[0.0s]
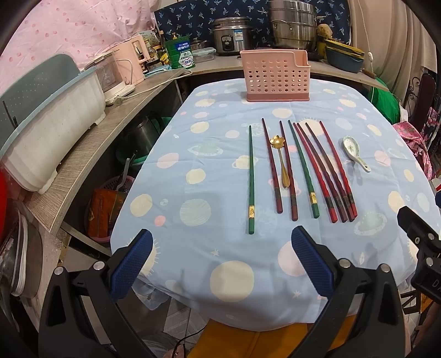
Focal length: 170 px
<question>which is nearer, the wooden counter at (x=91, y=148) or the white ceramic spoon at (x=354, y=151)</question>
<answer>white ceramic spoon</answer>
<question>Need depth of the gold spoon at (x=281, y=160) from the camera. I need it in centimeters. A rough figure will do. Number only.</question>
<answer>28</answer>
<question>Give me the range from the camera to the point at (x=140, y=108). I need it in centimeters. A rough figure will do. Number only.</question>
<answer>43</answer>
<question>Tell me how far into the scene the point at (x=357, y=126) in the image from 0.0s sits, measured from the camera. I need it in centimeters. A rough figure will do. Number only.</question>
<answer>30</answer>
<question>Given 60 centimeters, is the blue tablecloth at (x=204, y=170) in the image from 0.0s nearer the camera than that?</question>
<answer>Yep.</answer>
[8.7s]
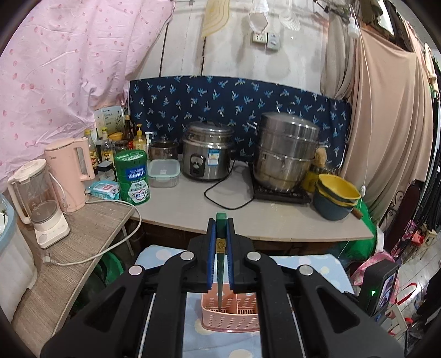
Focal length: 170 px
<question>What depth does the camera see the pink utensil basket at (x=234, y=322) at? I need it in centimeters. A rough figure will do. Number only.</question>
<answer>23</answer>
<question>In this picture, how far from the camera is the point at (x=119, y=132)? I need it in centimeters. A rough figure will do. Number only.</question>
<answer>88</answer>
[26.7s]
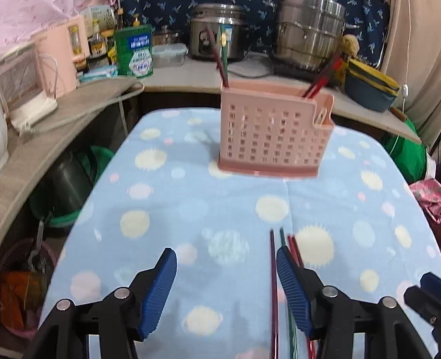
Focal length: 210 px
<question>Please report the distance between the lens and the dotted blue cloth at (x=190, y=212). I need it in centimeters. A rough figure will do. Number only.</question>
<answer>31</answer>
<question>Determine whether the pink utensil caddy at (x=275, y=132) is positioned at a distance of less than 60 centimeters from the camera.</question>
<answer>Yep.</answer>
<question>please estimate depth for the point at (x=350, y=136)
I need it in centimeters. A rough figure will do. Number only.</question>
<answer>51</answer>
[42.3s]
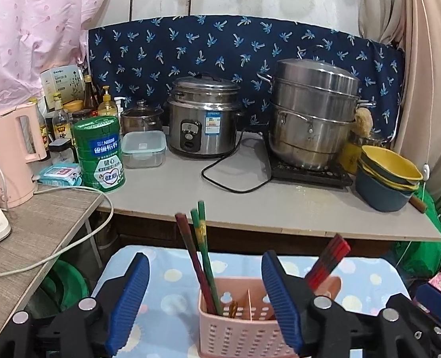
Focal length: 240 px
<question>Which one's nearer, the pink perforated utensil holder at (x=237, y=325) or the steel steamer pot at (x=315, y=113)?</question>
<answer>pink perforated utensil holder</answer>
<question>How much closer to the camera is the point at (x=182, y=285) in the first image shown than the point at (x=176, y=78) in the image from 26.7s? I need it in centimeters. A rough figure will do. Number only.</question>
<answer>46</answer>
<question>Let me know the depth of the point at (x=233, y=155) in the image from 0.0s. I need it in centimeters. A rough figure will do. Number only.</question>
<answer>31</answer>
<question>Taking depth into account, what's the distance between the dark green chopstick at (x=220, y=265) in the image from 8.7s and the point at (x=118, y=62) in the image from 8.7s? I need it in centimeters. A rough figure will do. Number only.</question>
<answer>104</answer>
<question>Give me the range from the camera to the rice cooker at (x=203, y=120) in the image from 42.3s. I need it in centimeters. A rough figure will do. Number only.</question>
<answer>76</answer>
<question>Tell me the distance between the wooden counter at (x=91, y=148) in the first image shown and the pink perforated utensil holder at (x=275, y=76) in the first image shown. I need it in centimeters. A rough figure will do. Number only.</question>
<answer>50</answer>
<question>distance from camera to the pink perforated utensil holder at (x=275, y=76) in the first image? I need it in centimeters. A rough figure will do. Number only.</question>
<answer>37</answer>
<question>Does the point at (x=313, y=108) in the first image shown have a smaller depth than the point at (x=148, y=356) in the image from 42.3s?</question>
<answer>Nope.</answer>
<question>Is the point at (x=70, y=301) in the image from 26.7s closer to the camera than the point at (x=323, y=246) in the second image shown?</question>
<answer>Yep.</answer>
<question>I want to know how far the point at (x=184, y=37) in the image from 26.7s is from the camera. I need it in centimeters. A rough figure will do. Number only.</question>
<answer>95</answer>
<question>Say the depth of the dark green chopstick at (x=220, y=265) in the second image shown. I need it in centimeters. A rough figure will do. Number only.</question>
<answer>12</answer>
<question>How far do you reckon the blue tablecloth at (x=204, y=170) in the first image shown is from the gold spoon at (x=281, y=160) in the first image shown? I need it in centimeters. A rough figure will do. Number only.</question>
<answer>14</answer>
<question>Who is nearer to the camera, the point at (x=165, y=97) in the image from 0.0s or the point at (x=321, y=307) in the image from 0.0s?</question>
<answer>point at (x=321, y=307) in the image from 0.0s</answer>
